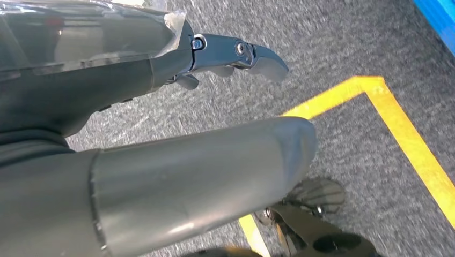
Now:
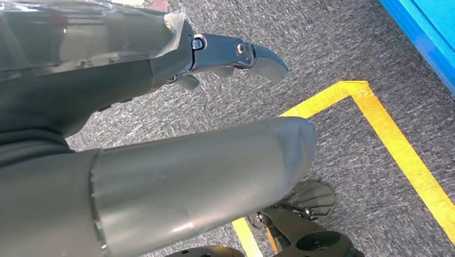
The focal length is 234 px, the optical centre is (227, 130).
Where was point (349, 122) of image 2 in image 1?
[362, 119]
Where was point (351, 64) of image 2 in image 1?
[366, 59]
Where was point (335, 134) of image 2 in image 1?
[347, 131]
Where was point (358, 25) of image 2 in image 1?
[376, 19]
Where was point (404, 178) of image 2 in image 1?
[417, 178]
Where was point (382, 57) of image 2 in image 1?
[400, 52]
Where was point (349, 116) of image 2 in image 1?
[362, 114]
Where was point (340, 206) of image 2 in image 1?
[349, 205]
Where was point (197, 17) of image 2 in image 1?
[207, 7]
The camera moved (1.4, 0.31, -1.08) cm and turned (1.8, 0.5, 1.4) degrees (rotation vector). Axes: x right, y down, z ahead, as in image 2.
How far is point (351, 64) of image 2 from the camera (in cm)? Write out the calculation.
Match in image 1: (366, 59)
Lens distortion: small
With the camera's turn undone = (366, 59) rotated by (-1.8, -0.5, -1.4) degrees = (360, 64)
Parallax in x = 360 - 351 = 9 px, too small to triangulate
Depth ≈ 45.0 cm
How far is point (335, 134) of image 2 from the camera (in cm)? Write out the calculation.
Match in image 1: (347, 131)
Lens distortion: small
With the camera's turn undone = (347, 131) rotated by (-1.8, -0.5, -1.4) degrees = (345, 135)
Parallax in x = 345 - 335 = 10 px
Pixels from centre = 345 - 227 = 118 px
Depth = (focal length × move right - pixels from centre × move ahead) / parallax = (234 × 1.4 - 118 × (-1.08)) / 10 = (327.6 - (-127.44)) / 10 = 455.04 / 10 = 45.5 cm
